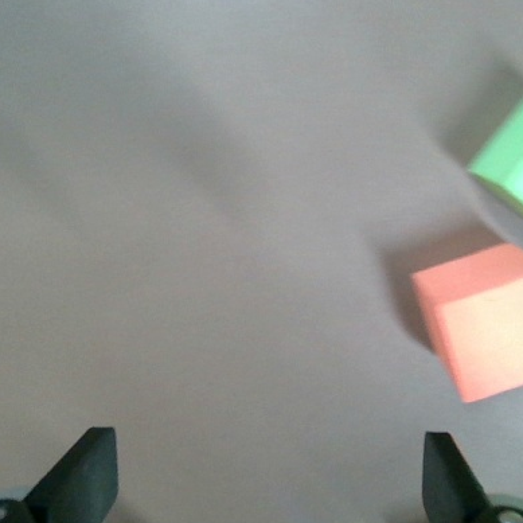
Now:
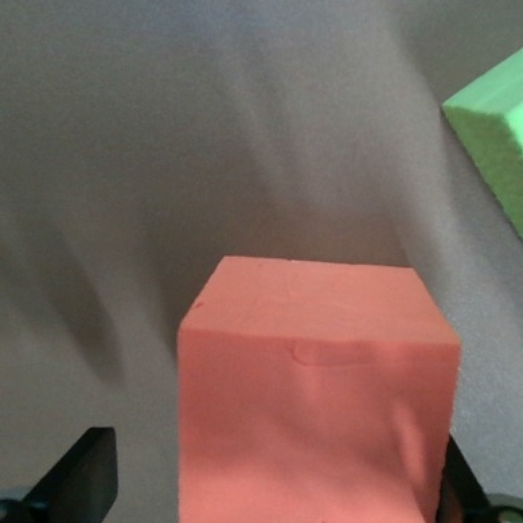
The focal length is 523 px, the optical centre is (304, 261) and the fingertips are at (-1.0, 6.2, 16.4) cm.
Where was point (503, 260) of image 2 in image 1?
[521, 233]
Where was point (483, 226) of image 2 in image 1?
[506, 220]
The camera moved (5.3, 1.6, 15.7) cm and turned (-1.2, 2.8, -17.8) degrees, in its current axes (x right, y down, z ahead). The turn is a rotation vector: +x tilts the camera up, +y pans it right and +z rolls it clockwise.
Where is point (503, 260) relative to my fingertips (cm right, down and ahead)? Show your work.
In image 1: (521, 233)
Lens distortion: small, but there's too little parallax to triangulate reliably
Depth by eye ~ 17.0 cm
Right of the camera = (x - centre x) * depth / focal length = (503 - 304) * 17.0 / 523 = 6.5 cm
Down from the camera = (y - centre y) * depth / focal length = (260 - 261) * 17.0 / 523 = 0.0 cm
From the fingertips = (right, down, depth) - fingertips = (6.5, 0.0, 17.0) - (-1.0, 6.2, 16.4) = (7.5, -6.2, 0.6) cm
If I closed now, would that point be between the fingertips? no
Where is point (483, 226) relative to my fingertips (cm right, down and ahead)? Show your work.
In image 1: (506, 220)
Lens distortion: small
Without the rotation = (506, 220) rotated by (1.2, -2.8, 17.8) degrees = (482, 269)
Disparity in y = 269 - 226 = 43 px
Pixels from centre = 269 - 261 = 8 px
Depth = (focal length * move down - pixels from centre * move ahead) / disparity = (523 * 1.6 - 8 * 15.7) / 43 = (836.8 - 125.6) / 43 = 711.2 / 43 = 16.5 cm
Right of the camera = (x - centre x) * depth / focal length = (483 - 304) * 16.5 / 523 = 5.6 cm
Down from the camera = (y - centre y) * depth / focal length = (226 - 261) * 16.5 / 523 = -1.1 cm
From the fingertips = (right, down, depth) - fingertips = (5.6, -1.1, 16.5) - (-1.0, 6.2, 16.4) = (6.6, -7.3, 0.1) cm
If I closed now, would that point be between the fingertips? no
